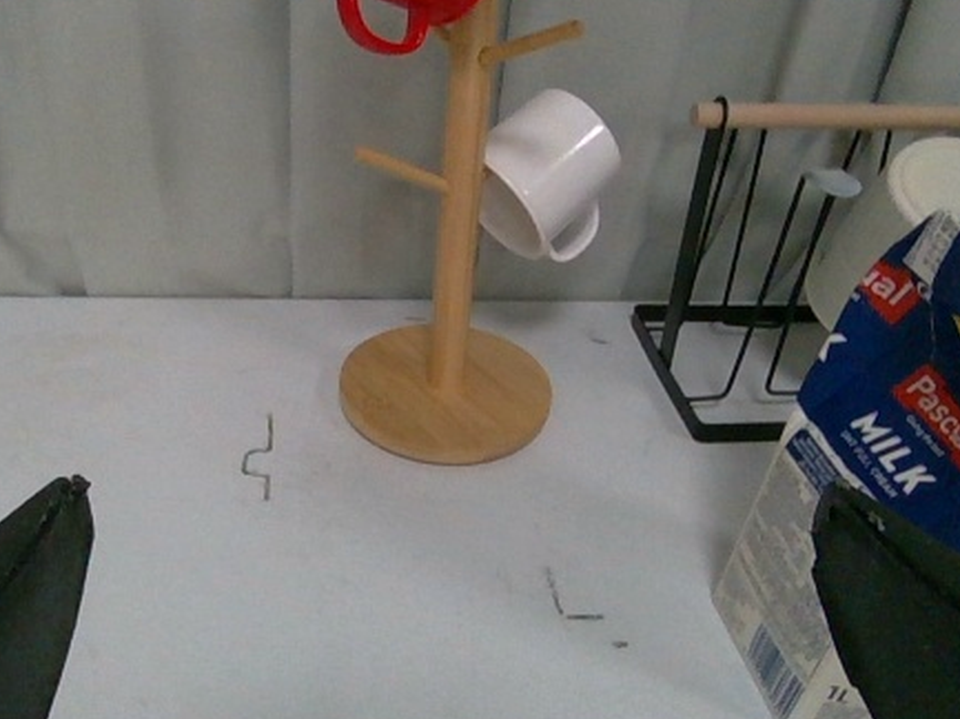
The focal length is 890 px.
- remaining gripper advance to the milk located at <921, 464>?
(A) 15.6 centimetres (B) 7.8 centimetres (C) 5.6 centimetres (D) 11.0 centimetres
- A
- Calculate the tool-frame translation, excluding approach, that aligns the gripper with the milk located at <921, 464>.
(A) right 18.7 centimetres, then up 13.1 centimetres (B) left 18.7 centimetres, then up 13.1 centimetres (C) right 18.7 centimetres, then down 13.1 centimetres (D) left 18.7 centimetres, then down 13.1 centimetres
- C
